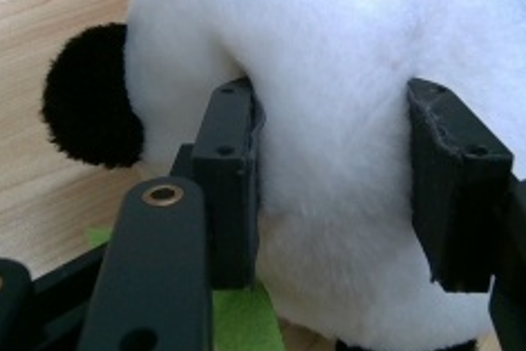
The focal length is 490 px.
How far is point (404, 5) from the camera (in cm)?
11.3
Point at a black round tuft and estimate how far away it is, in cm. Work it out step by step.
Position in the image: (90, 112)
Endpoints: (42, 108), (126, 93)
Size in pixels = √((126 − 42)² + (108 − 93)²) = 85 px
Physical size ≈ 2.3 cm
Depth = focal length × physical size / size in pixels = 490 × 2.3 / 85 = 13.3 cm
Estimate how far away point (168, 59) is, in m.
0.12
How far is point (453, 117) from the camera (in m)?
0.09
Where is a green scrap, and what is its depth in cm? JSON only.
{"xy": [247, 340], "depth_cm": 12.6}
